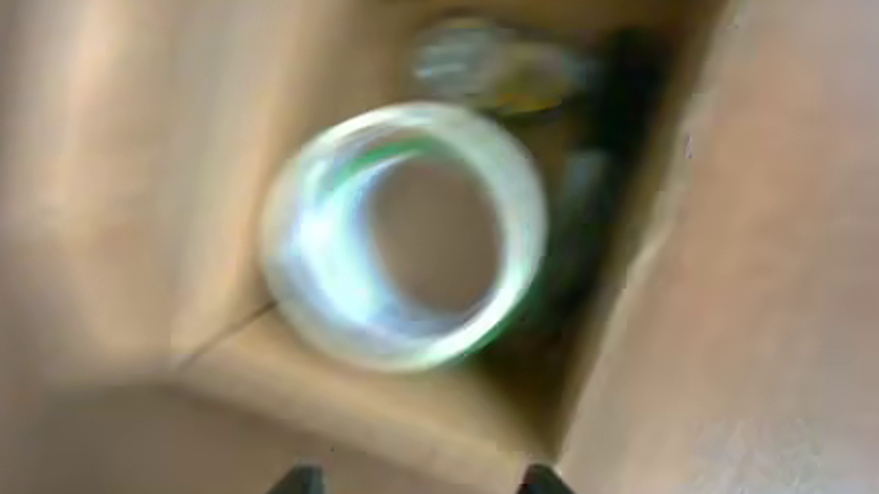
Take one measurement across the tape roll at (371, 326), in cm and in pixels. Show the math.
Physical size ~ 9.1 cm
Edge pixels: (364, 115), (446, 360)
Apparent size = sqrt((446 - 364)**2 + (360 - 115)**2) = 258 px
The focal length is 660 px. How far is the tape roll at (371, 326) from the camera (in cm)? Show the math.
Distance from the camera = focal length * physical size / apparent size = 660 * 9.1 / 258 = 23.3 cm
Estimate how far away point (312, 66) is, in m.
0.285
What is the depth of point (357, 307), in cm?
26.1
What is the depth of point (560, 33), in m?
0.279
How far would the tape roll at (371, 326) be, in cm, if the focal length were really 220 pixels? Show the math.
Distance from the camera = focal length * physical size / apparent size = 220 * 9.1 / 258 = 7.8 cm
